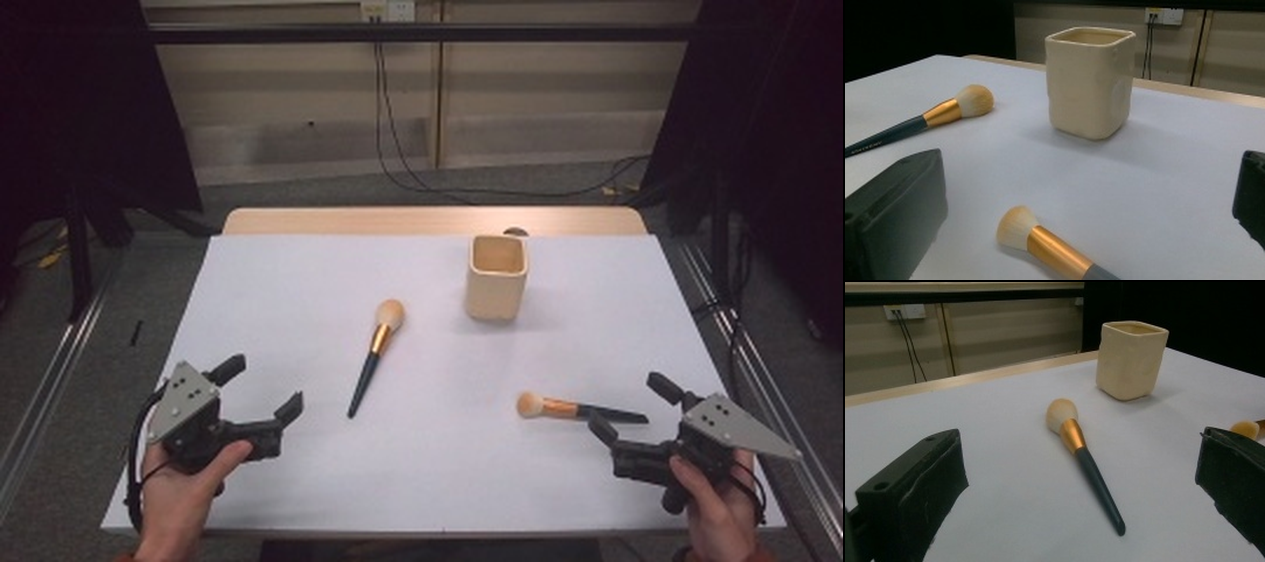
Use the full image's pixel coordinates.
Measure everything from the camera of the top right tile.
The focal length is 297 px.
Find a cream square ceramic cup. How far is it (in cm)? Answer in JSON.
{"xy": [1089, 82], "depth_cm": 29.7}
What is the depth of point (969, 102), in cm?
38.8
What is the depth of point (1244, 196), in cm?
8.4
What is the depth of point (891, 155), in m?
0.33
